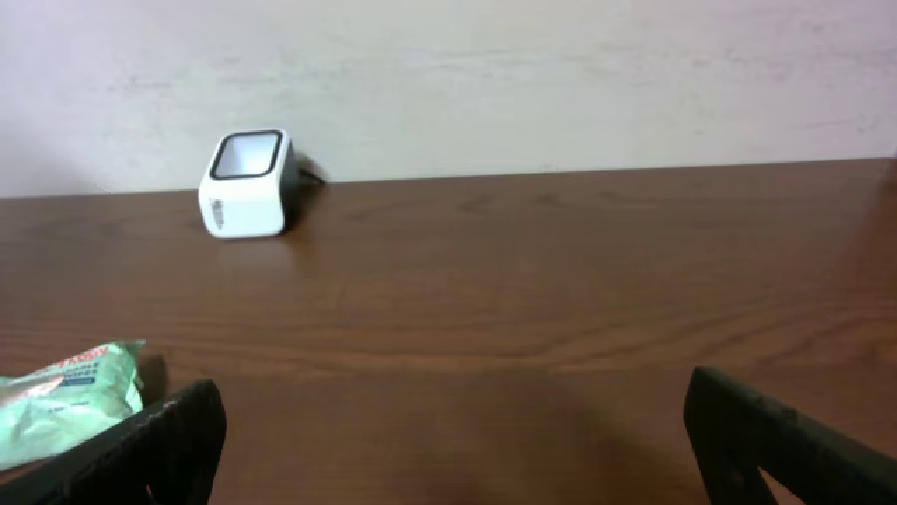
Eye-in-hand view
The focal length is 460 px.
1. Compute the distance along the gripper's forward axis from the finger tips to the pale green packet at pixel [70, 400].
13.8 centimeters
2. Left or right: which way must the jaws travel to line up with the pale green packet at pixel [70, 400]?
left
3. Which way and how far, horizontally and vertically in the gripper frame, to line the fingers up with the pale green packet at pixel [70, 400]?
left 22.8 centimeters and down 12.5 centimeters
